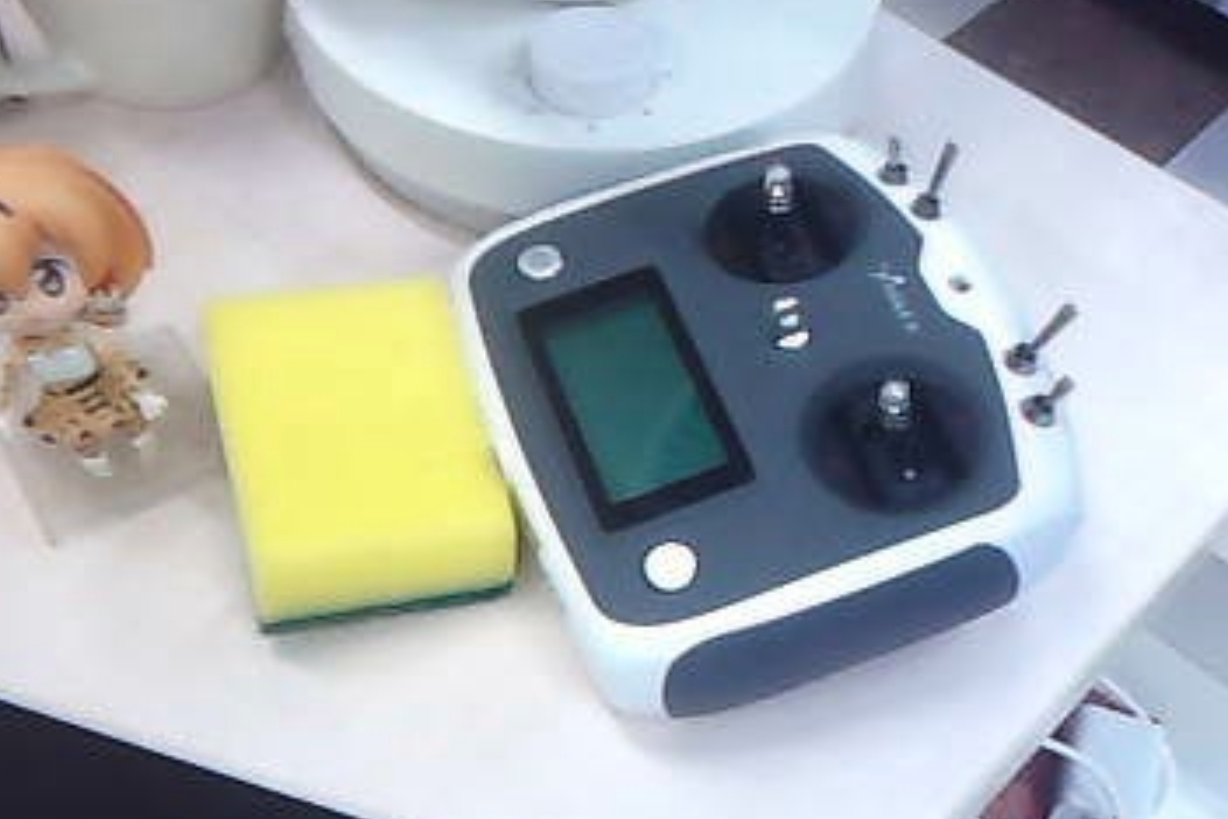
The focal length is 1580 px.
Query: Would the cleaning sponge at (358,439) be left of centre in a horizontally flipped copy of this image?
Result: No.
Query: If you rotated this photo by 180 degrees, would the cleaning sponge at (358,439) be the higher of the two, compared with the small orange-haired figurine at (43,316)?
Result: Yes.
Query: Which direction, right or left, would you tug the small orange-haired figurine at (43,316) to get it nearer the middle of the image?
Result: Right.
Query: Which way, right or left in the camera view, would the small orange-haired figurine at (43,316) need to slide to close the horizontal gap with the cleaning sponge at (358,439)?
Result: Right.
